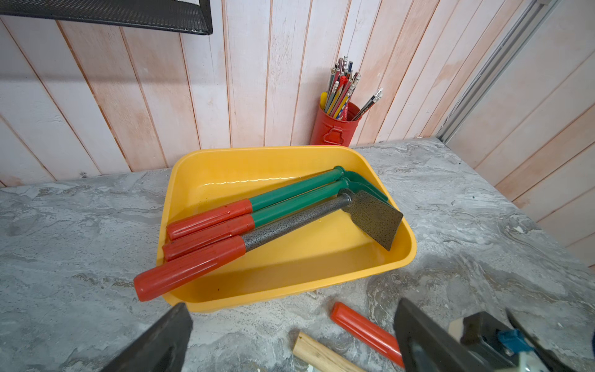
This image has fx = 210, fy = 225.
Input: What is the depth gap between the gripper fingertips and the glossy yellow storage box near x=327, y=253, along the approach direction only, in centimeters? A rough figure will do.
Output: 20 cm
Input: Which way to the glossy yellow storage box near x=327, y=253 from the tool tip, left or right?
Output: Right
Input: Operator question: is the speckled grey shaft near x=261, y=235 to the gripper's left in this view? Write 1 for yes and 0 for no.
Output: 1
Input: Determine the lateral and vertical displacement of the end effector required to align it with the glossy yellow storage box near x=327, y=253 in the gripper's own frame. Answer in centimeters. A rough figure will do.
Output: Right 6 cm, down 16 cm
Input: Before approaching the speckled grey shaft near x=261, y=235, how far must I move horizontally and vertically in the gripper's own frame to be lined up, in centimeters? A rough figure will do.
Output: Left 4 cm, down 9 cm
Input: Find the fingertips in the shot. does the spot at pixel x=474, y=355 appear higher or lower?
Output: Lower
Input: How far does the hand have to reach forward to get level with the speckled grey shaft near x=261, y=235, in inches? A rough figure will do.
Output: 6 in
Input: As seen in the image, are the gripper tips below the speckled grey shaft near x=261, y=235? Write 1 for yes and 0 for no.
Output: 1
